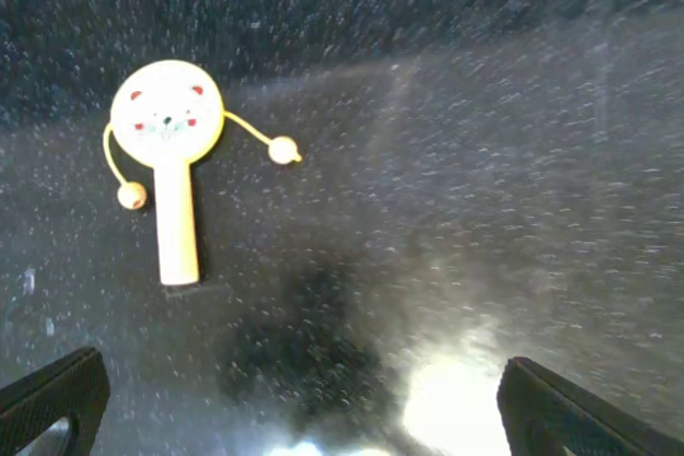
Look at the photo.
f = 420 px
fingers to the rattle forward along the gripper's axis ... 12.4 centimetres
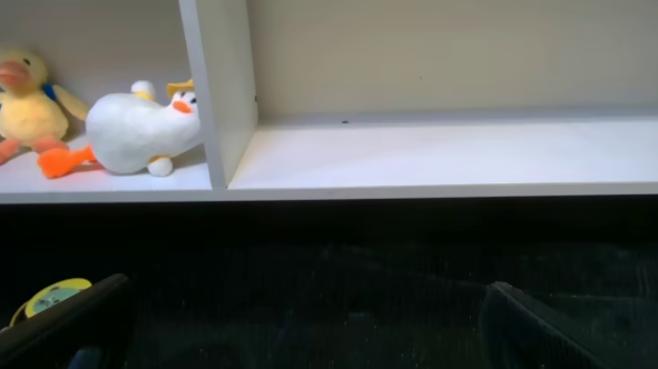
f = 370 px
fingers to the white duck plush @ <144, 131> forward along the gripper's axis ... 21.4 centimetres
